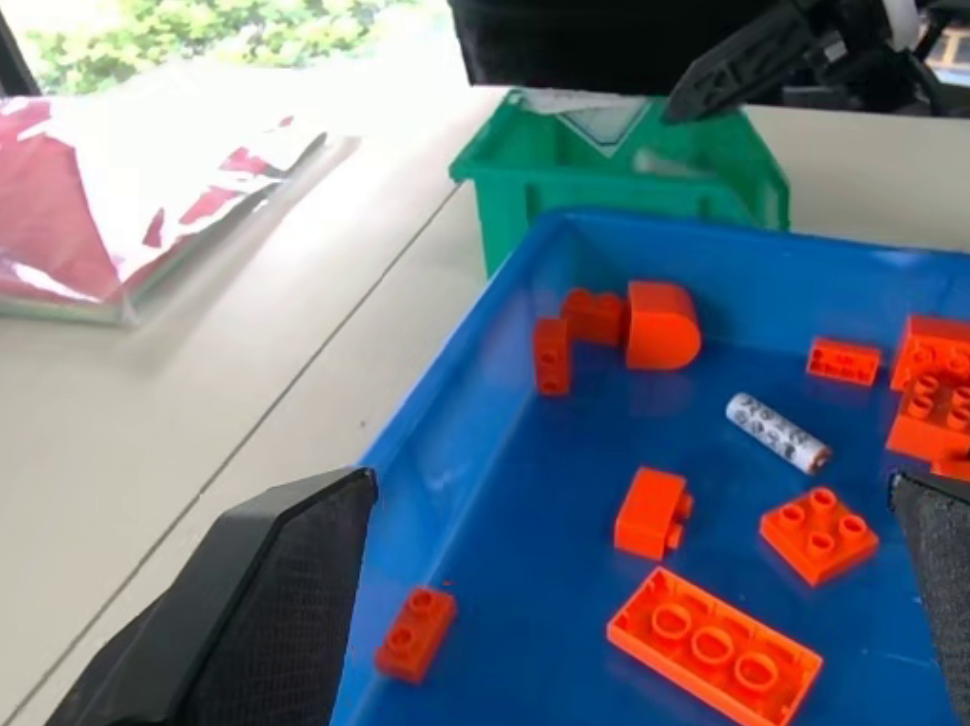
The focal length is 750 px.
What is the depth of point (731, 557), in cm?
26.4
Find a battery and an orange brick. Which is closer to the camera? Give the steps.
Battery: pixel (748, 413), depth ≈ 30.4 cm
Orange brick: pixel (702, 643), depth ≈ 23.2 cm
Depths: 23.2 < 30.4
Answer: orange brick
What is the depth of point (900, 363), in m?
0.32
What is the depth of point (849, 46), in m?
0.30
